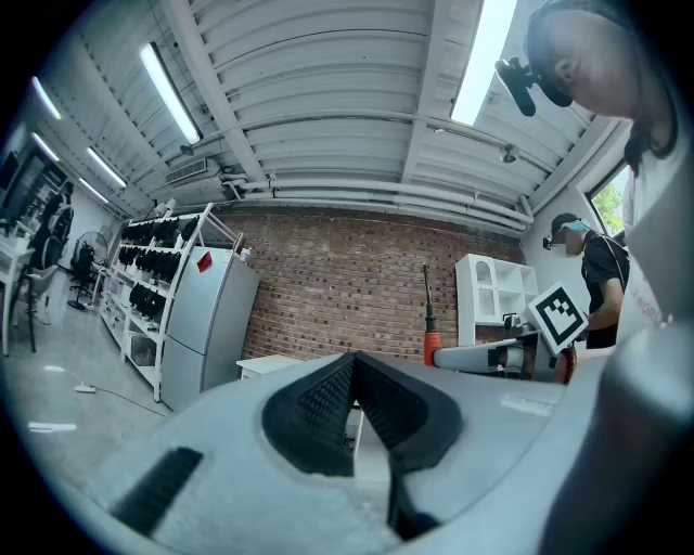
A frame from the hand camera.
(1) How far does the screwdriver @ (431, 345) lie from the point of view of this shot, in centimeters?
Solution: 19.9 centimeters
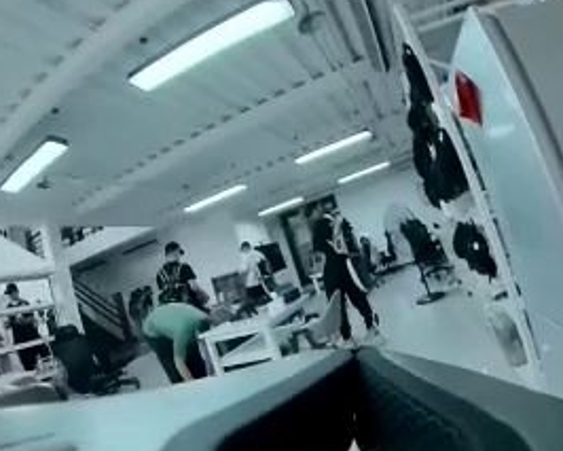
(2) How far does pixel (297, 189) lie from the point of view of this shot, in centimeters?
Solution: 422.5 centimeters
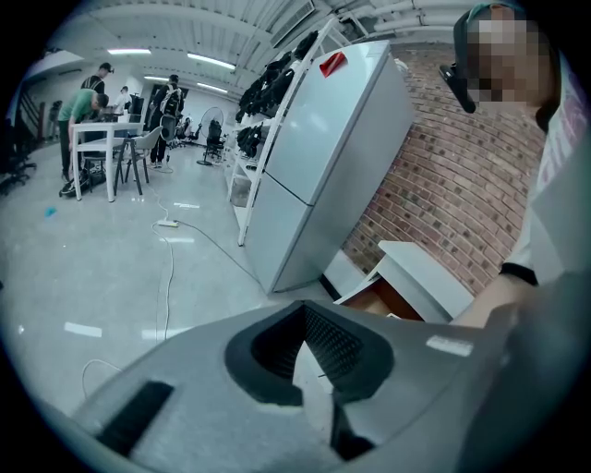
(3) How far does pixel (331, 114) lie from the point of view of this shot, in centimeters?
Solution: 47.1 centimeters
